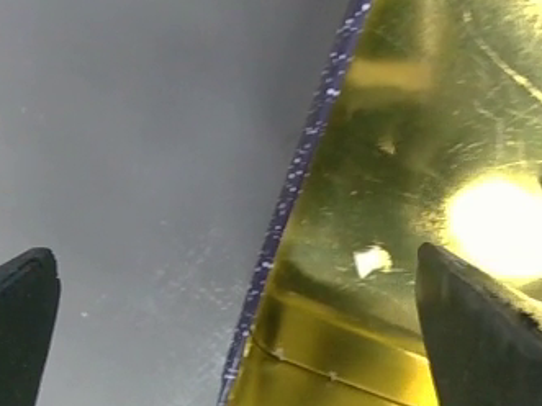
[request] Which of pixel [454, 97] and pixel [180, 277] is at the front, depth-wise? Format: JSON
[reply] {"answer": "pixel [454, 97]"}
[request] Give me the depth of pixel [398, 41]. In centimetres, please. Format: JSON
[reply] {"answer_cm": 17.4}
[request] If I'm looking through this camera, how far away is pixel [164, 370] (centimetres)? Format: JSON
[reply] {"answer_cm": 21.6}
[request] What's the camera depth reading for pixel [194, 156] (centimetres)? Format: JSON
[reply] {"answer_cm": 19.3}
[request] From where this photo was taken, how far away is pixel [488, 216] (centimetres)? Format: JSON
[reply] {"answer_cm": 18.4}
